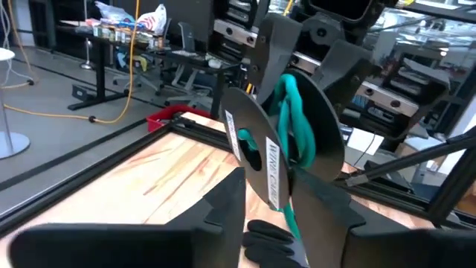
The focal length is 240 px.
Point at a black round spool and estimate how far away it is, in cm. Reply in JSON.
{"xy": [240, 107], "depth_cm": 12.1}
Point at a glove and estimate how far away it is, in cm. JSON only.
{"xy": [275, 250], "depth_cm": 38.1}
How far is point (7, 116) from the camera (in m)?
2.073
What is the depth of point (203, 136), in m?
0.700
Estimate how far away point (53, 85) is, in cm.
290.2
